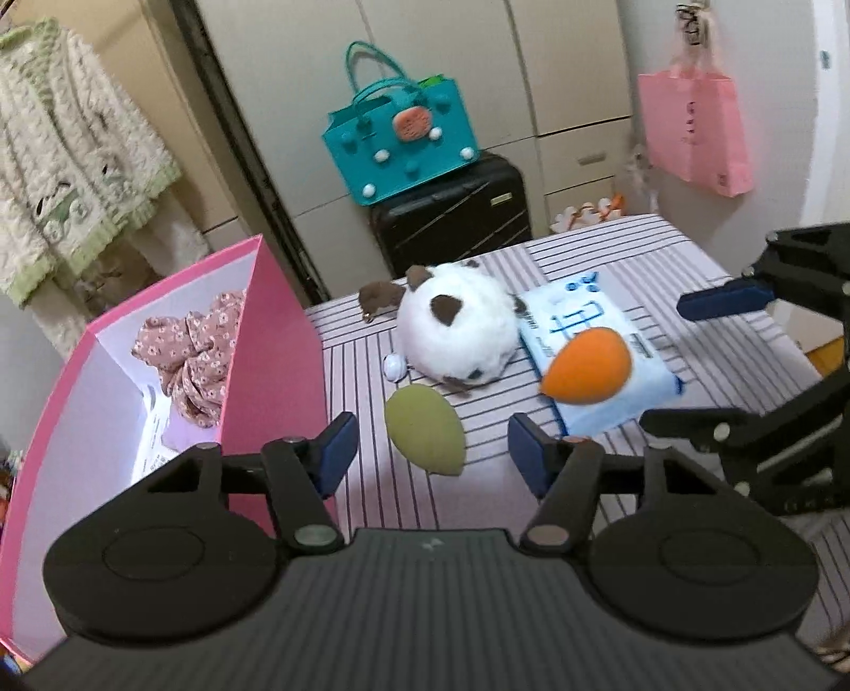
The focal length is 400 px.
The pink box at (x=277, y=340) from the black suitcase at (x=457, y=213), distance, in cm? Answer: about 67.2 cm
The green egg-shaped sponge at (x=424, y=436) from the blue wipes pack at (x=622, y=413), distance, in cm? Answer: about 11.6 cm
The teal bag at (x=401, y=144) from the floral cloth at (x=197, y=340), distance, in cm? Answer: about 67.2 cm
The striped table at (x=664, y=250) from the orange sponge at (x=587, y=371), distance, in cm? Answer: about 19.7 cm
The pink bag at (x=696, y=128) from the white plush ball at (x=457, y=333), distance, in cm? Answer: about 85.2 cm
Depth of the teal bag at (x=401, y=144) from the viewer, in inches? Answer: about 29.8 in
